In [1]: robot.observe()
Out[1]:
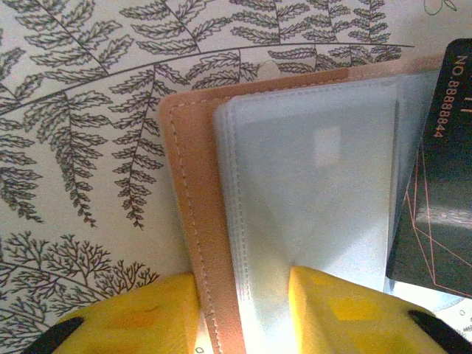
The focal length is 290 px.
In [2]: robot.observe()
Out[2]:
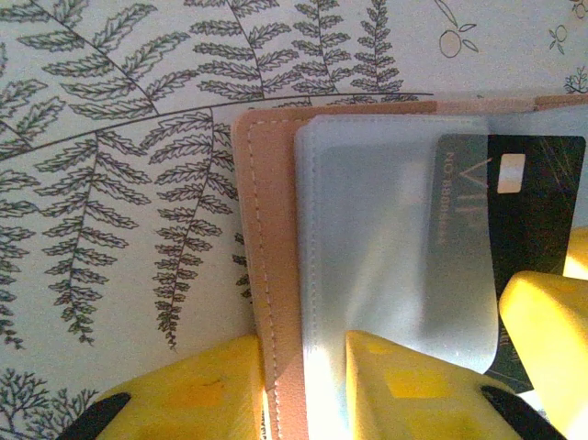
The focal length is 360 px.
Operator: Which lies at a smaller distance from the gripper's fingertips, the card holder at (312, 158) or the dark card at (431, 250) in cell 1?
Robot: card holder
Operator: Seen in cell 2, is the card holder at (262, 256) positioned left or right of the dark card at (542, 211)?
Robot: left
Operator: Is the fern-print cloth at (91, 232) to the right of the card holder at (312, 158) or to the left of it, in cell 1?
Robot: left
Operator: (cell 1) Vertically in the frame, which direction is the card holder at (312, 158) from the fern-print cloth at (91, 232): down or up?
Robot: up
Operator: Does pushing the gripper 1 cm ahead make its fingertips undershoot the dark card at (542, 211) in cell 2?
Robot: yes
